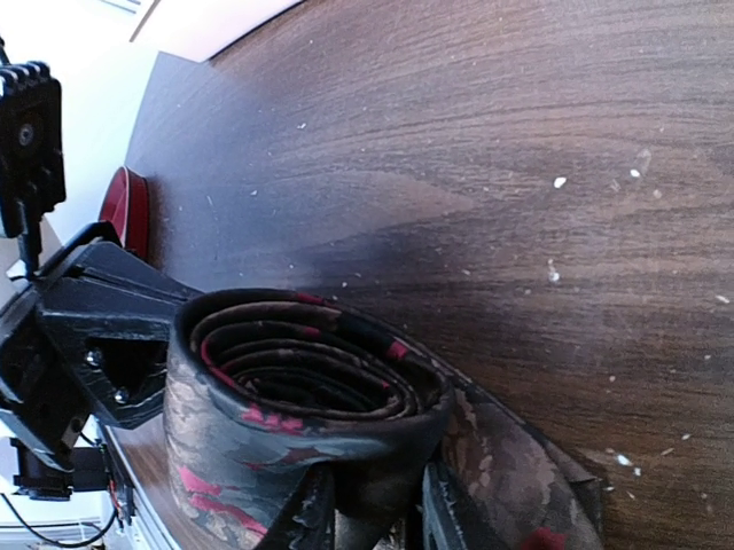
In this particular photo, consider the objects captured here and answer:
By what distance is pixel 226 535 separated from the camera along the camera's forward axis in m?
0.09

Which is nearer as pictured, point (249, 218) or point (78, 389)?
point (78, 389)

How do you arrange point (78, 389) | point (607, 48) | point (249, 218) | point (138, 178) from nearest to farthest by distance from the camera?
1. point (607, 48)
2. point (78, 389)
3. point (249, 218)
4. point (138, 178)

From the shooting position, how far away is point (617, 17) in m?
0.09

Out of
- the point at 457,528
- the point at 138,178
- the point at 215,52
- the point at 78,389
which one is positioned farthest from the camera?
the point at 138,178

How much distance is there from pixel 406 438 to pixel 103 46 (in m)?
0.81

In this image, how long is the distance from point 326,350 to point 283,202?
9.9cm

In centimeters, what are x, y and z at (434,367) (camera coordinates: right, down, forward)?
(1.7, 2.7, 10.6)

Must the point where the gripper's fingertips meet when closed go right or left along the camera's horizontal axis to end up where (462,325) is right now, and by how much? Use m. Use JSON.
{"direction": "right", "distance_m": 0.025}

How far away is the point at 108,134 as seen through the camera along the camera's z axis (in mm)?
542

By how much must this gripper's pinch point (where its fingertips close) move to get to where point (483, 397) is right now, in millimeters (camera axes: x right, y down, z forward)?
(30, -20, 11)

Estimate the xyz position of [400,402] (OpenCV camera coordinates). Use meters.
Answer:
(0.007, 0.032, 0.093)

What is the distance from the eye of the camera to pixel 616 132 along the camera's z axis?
8.6 centimetres

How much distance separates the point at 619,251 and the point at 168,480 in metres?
0.34

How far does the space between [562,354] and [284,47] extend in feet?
0.75

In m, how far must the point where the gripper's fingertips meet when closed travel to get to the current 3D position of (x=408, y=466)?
0.02

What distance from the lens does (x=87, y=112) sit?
1.693 ft

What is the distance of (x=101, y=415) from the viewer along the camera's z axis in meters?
0.13

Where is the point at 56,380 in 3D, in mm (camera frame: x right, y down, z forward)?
(-117, 40, 108)

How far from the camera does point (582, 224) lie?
9.2 cm

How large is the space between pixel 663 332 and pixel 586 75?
7.5 cm

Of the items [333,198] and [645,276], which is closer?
[645,276]

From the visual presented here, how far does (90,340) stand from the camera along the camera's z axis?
10.8 centimetres

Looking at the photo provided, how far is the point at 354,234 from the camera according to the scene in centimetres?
14.8

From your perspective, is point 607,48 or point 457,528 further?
point 607,48

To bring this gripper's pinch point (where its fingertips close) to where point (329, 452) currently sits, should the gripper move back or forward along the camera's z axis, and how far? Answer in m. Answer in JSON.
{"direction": "back", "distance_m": 0.019}

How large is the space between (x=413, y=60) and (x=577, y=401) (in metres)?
0.13
